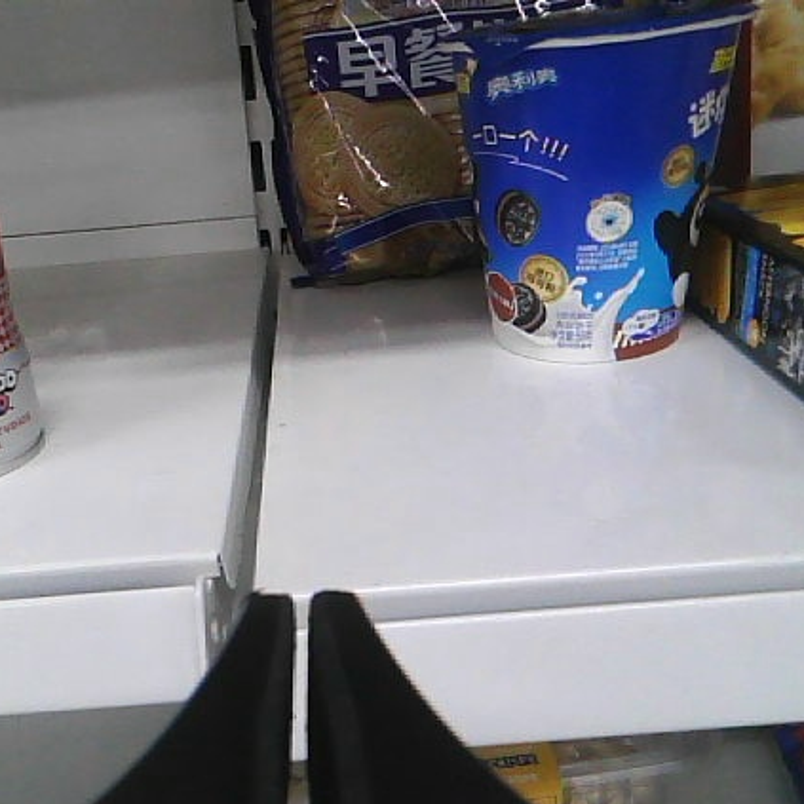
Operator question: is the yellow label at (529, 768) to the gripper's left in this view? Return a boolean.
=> False
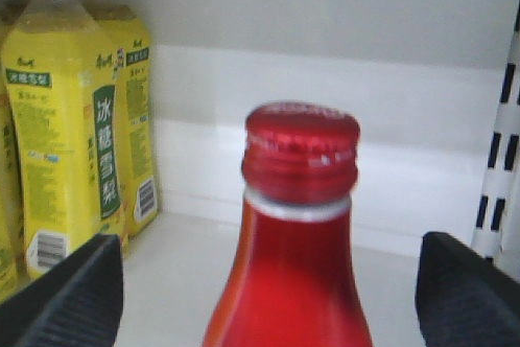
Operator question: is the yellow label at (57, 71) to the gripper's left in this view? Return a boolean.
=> True
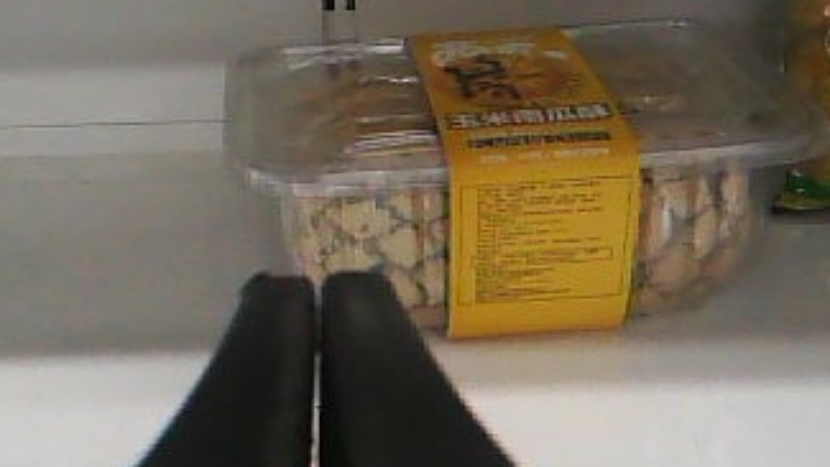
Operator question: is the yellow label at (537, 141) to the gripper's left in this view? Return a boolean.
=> False
